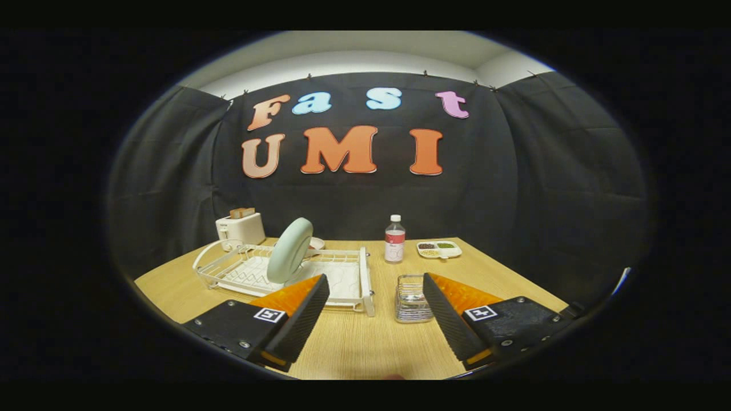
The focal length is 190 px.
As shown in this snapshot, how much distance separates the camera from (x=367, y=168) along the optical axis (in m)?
0.787

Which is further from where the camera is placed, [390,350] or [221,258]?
[221,258]

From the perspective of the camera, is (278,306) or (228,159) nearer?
(278,306)

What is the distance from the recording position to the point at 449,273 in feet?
1.524

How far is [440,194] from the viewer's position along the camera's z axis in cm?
79.9

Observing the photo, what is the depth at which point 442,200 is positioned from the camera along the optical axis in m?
0.804

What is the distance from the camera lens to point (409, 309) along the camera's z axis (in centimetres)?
26.3

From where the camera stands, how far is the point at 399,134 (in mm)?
762

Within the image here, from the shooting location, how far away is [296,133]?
2.543 feet

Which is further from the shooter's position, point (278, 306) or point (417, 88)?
point (417, 88)

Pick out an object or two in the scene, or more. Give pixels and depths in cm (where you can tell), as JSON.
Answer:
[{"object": "clear bottle", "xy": [395, 238]}, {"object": "dish rack", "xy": [338, 282], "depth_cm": 42.3}, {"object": "worktop", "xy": [353, 347], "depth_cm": 21.7}, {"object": "small wire basket", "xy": [413, 296]}, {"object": "plate", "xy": [289, 249], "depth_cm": 30.6}, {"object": "small divided dish", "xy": [439, 249], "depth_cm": 62.7}]

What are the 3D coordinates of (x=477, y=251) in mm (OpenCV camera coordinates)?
(408, 167, 617)

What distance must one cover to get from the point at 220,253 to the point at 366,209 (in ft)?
2.149

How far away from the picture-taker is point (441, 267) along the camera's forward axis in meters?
0.512

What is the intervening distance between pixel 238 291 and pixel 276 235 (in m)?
0.560

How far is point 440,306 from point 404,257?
538 millimetres

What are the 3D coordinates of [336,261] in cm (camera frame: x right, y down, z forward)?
(-10.3, 17.2, 55.4)

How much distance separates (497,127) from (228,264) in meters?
1.317
